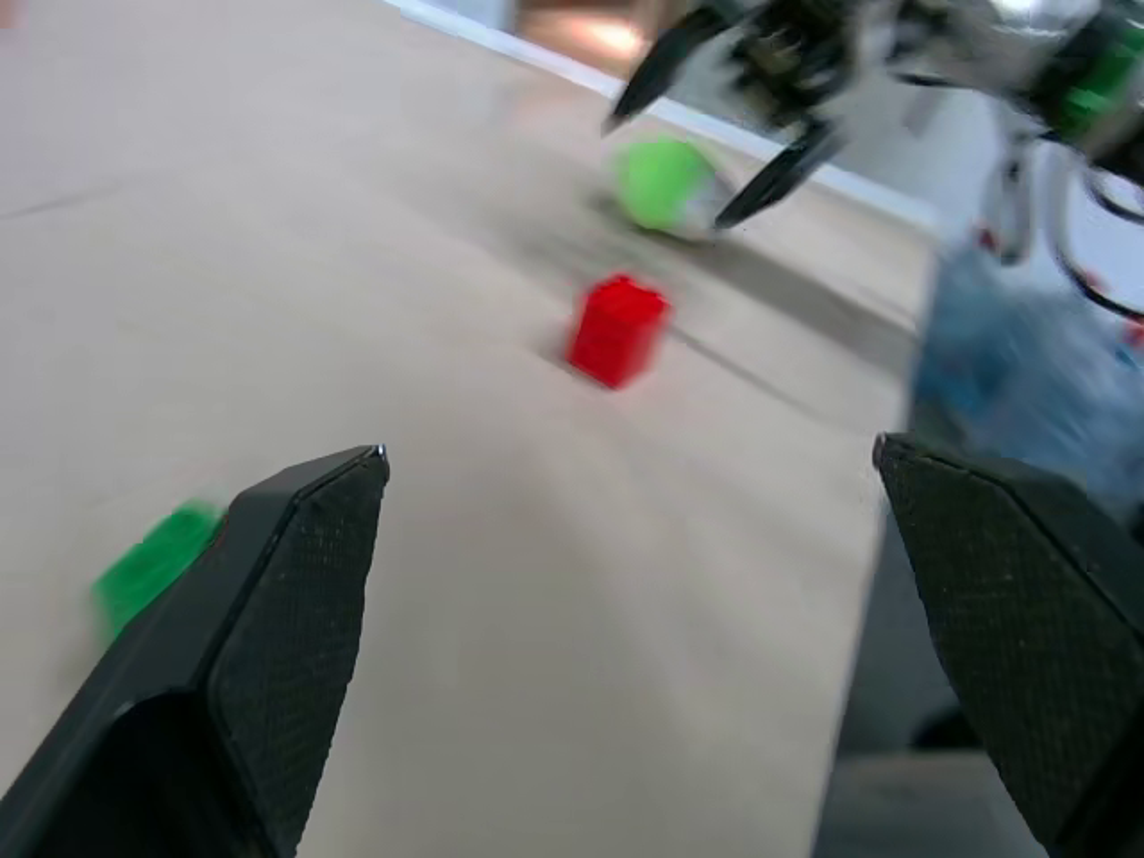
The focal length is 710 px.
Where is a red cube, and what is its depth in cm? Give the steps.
Location: (626, 313)
Edges: (595, 379), (638, 284)
Size in the image = √((638 - 595)² + (379 - 284)²) = 104 px
Physical size ≈ 4.6 cm
Depth = focal length × physical size / size in the image = 710 × 4.6 / 104 = 31.4 cm
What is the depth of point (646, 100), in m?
0.344
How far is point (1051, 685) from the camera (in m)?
0.066
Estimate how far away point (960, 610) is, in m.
0.081
